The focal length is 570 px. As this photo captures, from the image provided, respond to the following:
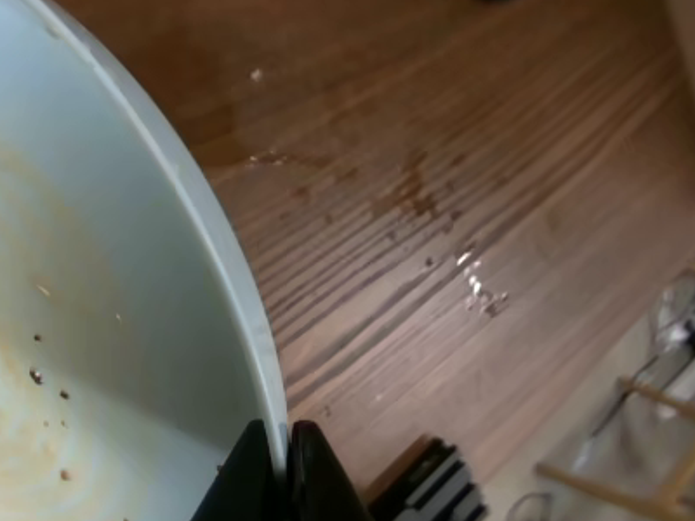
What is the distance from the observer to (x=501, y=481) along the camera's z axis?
16.92 inches

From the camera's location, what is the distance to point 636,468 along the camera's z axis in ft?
5.65

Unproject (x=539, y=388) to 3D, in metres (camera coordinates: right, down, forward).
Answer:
(0.143, 0.096, 0.448)

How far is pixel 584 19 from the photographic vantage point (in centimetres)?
46.2

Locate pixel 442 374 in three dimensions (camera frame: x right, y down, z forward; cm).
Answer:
(6.3, 7.7, 39.5)

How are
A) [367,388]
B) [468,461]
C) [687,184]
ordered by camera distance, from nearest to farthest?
[367,388], [468,461], [687,184]

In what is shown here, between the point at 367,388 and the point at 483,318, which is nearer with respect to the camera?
the point at 367,388

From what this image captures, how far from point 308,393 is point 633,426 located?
1652 millimetres

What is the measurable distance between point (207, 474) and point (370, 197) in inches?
10.15

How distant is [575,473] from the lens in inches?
62.78

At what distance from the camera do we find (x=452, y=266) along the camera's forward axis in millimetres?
396

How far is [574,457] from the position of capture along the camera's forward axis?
1.59 metres

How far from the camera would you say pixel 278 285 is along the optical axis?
0.32 metres

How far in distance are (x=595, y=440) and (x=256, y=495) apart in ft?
5.79

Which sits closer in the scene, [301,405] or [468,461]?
[301,405]

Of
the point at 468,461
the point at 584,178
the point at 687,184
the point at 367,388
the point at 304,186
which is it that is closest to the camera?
the point at 304,186

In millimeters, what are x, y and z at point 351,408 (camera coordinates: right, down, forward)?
(2, 92, 356)

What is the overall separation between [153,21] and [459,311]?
267 millimetres

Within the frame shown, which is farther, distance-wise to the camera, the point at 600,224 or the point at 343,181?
the point at 600,224

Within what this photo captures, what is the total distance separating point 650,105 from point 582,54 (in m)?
0.10

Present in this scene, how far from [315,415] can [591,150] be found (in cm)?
30.9

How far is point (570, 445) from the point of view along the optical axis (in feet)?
5.19

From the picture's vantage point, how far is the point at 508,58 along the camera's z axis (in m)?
0.42
